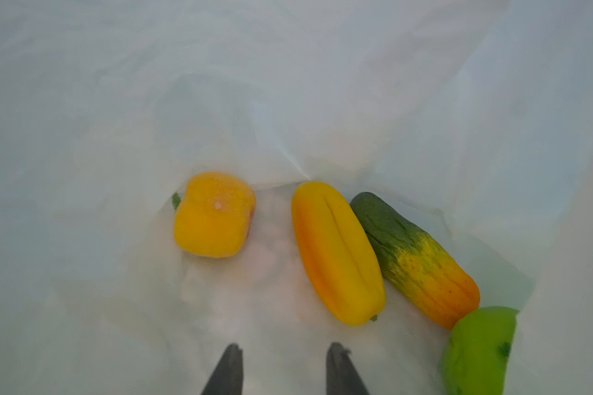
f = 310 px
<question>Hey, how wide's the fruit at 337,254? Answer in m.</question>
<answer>Around 0.054 m, I'd say.</answer>
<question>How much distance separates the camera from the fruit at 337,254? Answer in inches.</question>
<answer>Estimated at 9.4 in.</answer>
